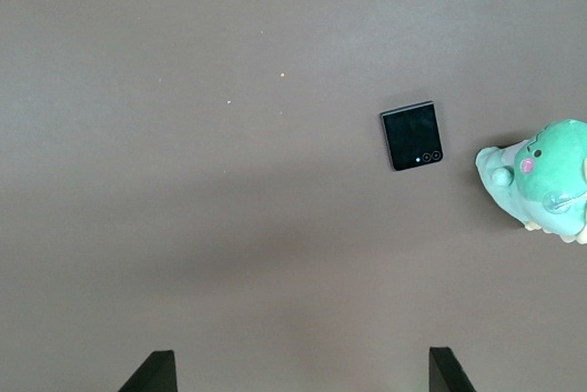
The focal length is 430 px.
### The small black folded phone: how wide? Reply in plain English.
7.0 cm wide.

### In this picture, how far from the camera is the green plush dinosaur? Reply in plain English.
Maybe 43.8 cm.

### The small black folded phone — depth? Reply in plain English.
Roughly 58.7 cm from the viewpoint.

